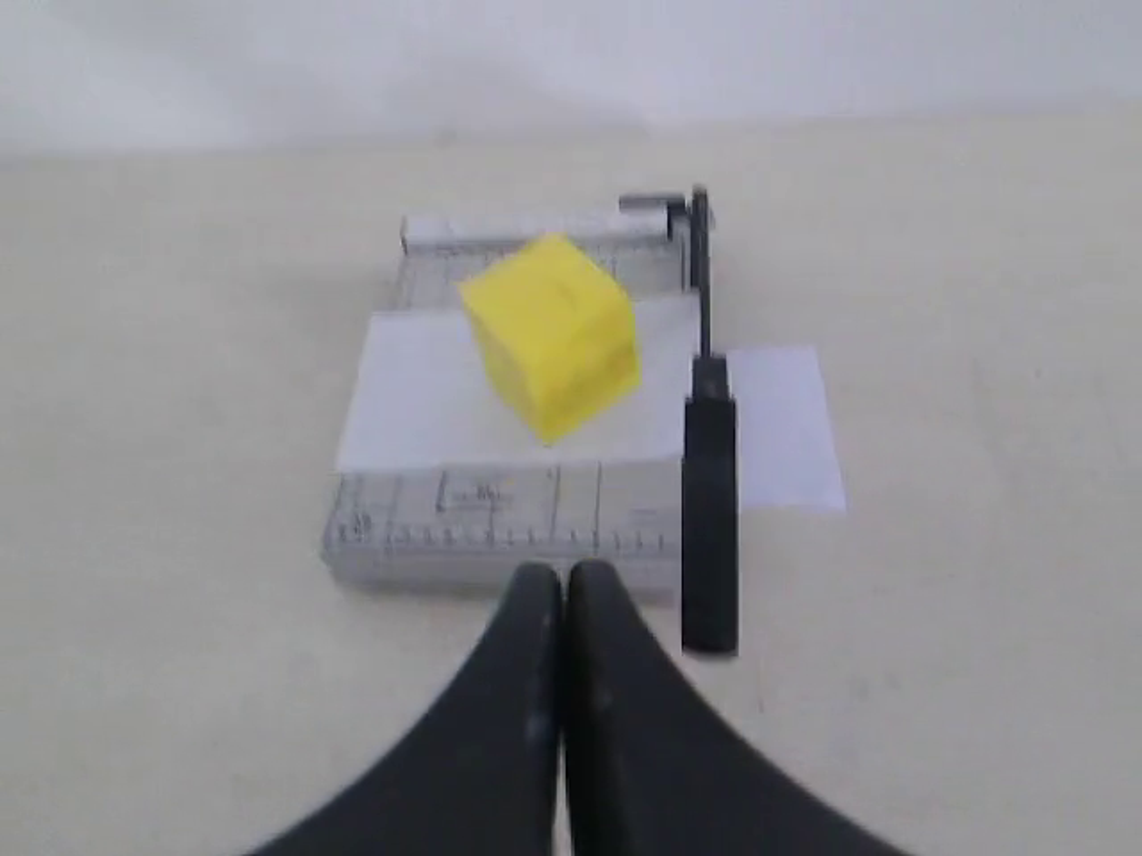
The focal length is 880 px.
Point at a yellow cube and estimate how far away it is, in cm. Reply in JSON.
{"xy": [548, 312], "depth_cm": 40.7}
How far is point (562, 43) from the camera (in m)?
0.596
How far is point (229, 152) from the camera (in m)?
0.708
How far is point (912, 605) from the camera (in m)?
0.401
